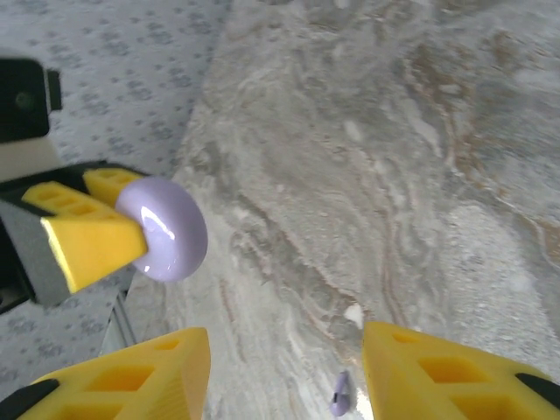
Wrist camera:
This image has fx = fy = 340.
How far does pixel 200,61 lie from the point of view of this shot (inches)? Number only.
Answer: 28.4
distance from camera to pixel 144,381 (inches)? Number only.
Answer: 2.5
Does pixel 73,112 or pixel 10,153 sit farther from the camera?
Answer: pixel 73,112
